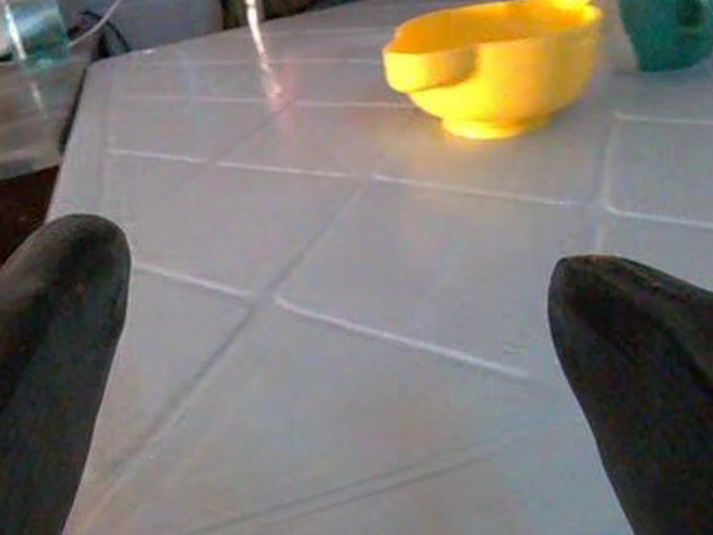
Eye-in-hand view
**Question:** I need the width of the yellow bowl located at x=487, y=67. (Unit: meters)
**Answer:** 0.10

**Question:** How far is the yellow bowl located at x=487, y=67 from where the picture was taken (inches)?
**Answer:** 12

